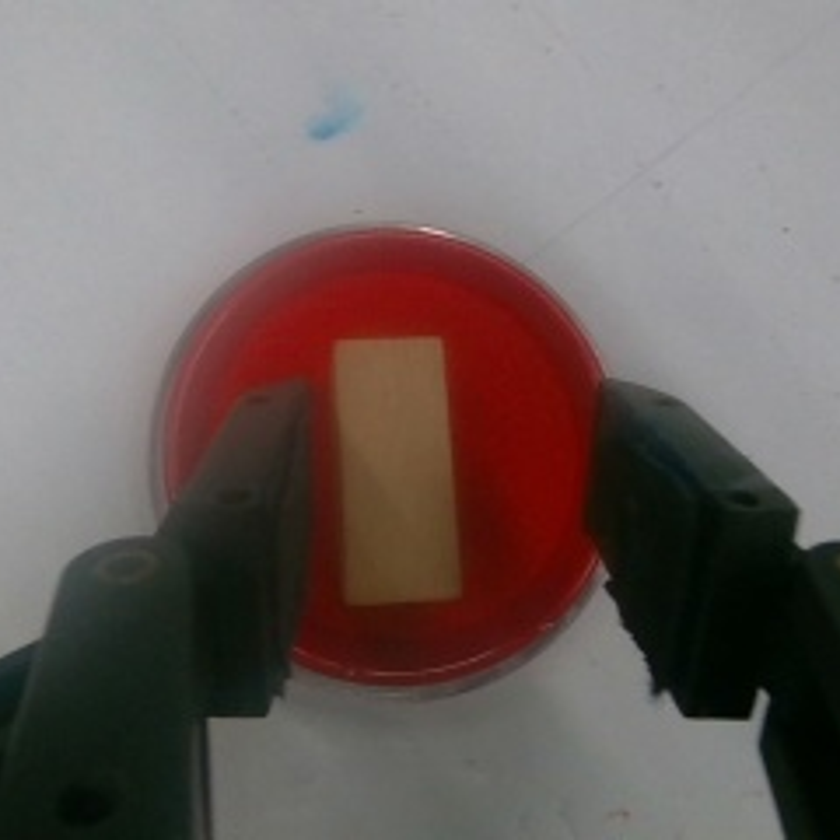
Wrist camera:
29 millimeters of clearance, enough for the tan rectangular strip? Write 1 for yes and 0 for no.
1
Okay, and how long is the tan rectangular strip, in millimeters?
31 millimeters
Please tell me the depth of the tan rectangular strip as seen from the camera. I need it in millimeters.
87 millimeters
